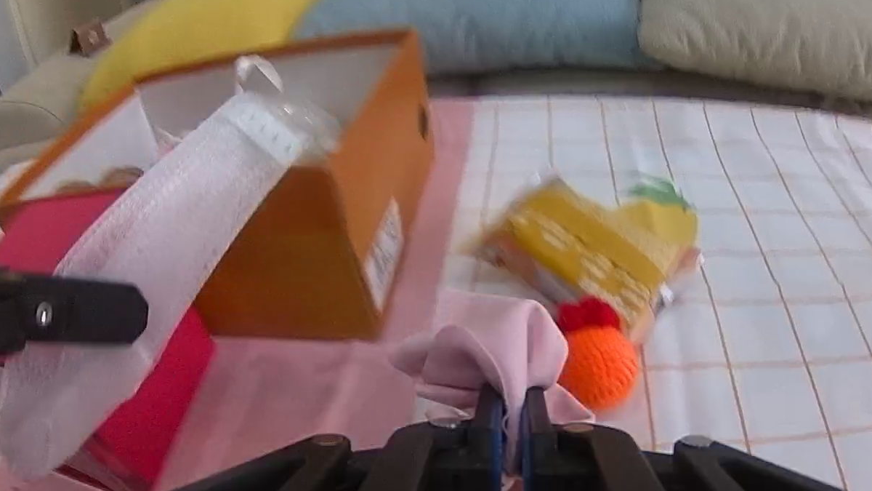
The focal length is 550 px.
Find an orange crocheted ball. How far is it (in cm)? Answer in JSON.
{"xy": [599, 364], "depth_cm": 24.8}
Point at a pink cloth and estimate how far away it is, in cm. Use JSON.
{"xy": [493, 356], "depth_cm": 13.7}
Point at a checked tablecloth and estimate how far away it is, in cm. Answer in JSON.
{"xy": [813, 254], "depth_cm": 34.4}
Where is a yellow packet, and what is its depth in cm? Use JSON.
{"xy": [588, 247], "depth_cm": 29.8}
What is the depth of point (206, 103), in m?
0.42
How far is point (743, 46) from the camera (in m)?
0.50
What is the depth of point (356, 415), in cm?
26.7
